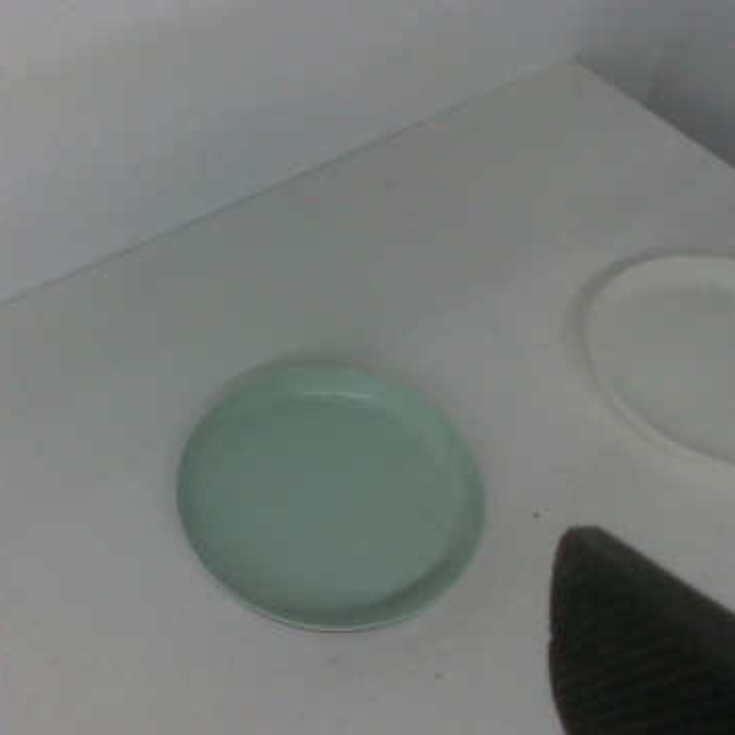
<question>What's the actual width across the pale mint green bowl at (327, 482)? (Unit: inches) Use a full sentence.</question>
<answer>The pale mint green bowl at (327, 482) is roughly 7.3 in across.</answer>
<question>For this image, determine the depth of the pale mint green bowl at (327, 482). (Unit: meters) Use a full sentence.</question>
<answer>The estimated depth of the pale mint green bowl at (327, 482) from the camera is 0.585 m.</answer>
